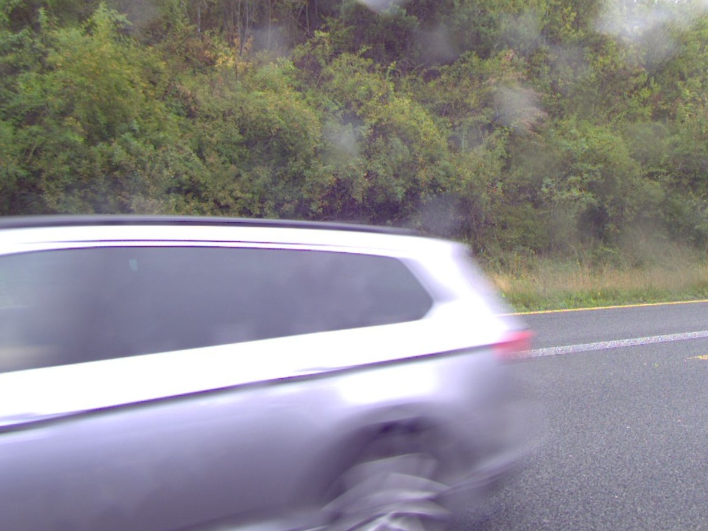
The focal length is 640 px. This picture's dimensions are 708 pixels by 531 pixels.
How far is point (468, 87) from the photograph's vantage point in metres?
16.2

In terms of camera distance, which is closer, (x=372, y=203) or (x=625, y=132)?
(x=372, y=203)

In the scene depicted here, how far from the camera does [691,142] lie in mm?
19389

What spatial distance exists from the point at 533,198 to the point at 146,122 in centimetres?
1139

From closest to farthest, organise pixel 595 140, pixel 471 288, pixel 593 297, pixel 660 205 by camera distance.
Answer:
pixel 471 288, pixel 593 297, pixel 595 140, pixel 660 205

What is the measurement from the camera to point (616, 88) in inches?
903

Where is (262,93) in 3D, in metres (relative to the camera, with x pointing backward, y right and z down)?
(-14.51, -2.08, -3.79)

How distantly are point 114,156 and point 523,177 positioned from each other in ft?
35.7

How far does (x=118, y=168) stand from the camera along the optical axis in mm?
11085

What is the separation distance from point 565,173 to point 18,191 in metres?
12.5

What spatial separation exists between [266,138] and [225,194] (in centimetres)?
207

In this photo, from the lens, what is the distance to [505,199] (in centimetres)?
1804

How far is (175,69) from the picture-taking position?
14.5 m

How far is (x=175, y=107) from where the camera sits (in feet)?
43.9

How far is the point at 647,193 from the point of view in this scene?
19385 mm

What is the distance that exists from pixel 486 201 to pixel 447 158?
1.30 metres

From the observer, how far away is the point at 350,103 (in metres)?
15.2

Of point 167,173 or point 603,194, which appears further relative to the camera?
point 603,194

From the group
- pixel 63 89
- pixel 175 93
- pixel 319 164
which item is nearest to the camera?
pixel 63 89

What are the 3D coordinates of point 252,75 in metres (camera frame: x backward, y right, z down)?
(-13.19, -2.12, -3.81)

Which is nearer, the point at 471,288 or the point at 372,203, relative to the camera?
the point at 471,288

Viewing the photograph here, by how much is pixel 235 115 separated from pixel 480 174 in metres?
5.76

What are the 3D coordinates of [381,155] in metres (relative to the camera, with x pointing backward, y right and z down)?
(-14.58, 0.64, -2.45)
